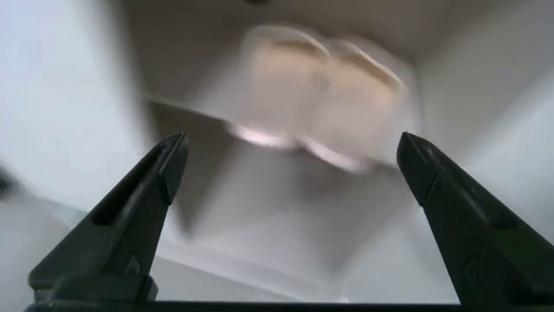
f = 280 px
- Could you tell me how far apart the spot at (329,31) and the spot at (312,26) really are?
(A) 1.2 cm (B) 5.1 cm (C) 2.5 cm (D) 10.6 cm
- (C) 2.5 cm
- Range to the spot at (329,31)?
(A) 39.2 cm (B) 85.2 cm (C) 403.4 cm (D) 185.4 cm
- (A) 39.2 cm
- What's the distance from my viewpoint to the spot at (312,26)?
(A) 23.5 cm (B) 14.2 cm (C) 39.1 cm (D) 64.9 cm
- (C) 39.1 cm
